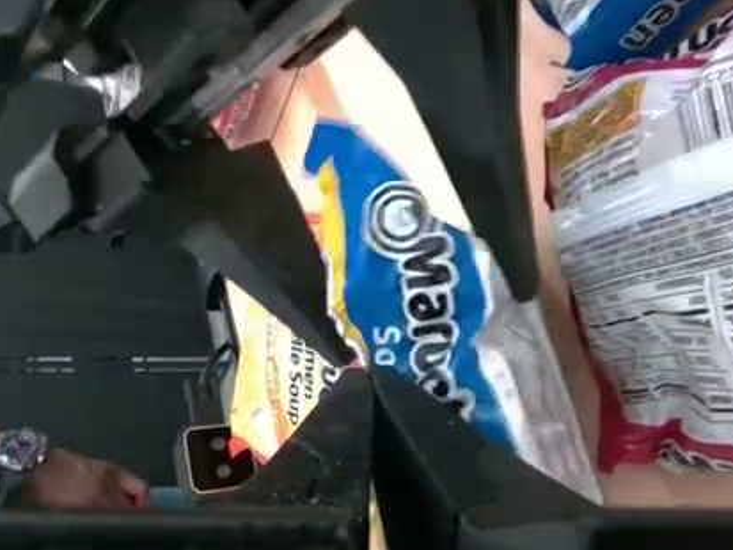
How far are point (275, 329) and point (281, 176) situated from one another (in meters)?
0.114

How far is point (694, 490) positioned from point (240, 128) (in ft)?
1.098

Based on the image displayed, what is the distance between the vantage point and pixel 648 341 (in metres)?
0.126

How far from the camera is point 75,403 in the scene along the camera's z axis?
2.352 metres

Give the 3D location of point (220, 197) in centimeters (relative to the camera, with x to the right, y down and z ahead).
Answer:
(-4.2, -2.2, 16.4)

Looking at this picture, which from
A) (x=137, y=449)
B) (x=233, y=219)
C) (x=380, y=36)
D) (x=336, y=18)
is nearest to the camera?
(x=380, y=36)

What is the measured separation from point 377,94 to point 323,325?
0.155m

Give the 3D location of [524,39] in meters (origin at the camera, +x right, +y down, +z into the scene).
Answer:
(0.054, -0.081, 0.207)

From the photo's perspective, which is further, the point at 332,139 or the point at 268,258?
the point at 268,258

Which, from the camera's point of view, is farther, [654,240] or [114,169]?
[114,169]

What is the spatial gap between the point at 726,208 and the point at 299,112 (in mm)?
277

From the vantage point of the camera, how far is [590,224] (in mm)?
142

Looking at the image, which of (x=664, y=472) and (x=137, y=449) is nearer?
(x=664, y=472)

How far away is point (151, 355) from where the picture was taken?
8.354 feet

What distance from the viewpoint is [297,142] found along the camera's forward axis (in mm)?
354

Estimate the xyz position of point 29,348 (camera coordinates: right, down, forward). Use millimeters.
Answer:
(-1466, 319, 2338)

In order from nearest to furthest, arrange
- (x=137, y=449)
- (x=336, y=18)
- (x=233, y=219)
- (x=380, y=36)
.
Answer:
(x=380, y=36), (x=336, y=18), (x=233, y=219), (x=137, y=449)

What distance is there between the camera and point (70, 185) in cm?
15.1

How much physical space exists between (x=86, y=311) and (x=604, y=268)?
8.805 feet

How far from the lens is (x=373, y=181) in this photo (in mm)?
122

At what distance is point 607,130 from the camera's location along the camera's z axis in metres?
0.142

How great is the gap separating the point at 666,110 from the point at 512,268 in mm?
46

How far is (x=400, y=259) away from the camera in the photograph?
0.119 m
